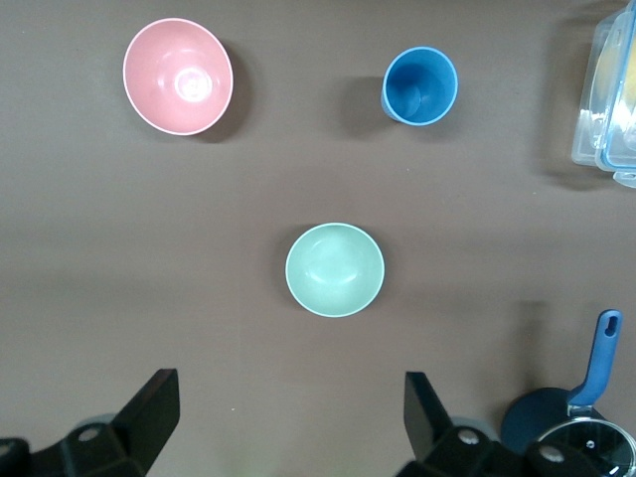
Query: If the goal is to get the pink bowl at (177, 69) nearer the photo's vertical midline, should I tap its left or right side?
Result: left
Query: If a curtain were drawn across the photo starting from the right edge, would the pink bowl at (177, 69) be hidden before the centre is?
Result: no
